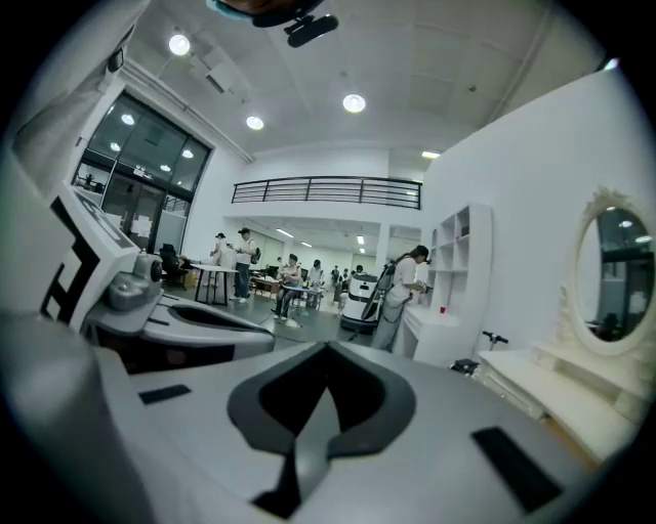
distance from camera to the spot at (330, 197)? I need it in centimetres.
Estimated at 383 centimetres.

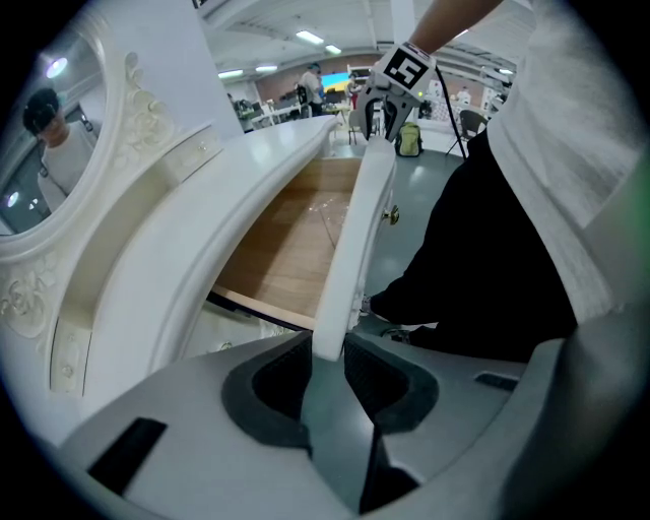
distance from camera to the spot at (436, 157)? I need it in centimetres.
Estimated at 148 centimetres.

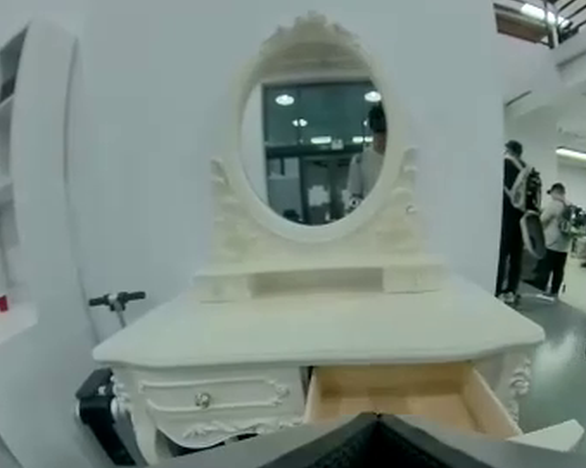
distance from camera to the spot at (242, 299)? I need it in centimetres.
Estimated at 74 centimetres.

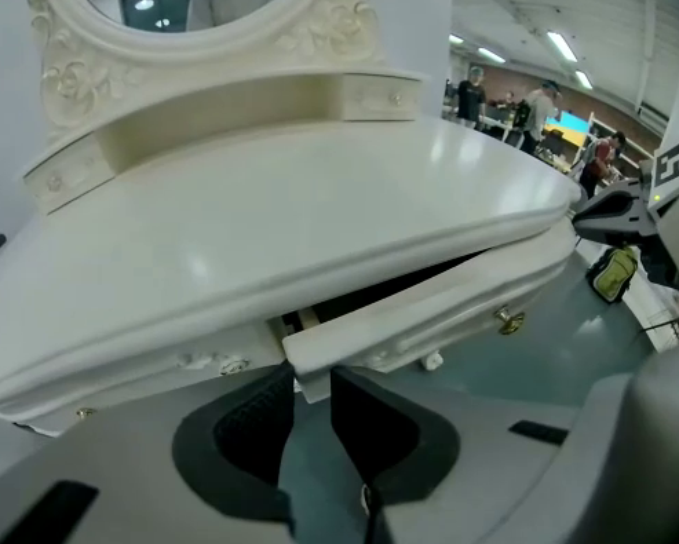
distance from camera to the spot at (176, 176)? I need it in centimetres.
Estimated at 16 centimetres.

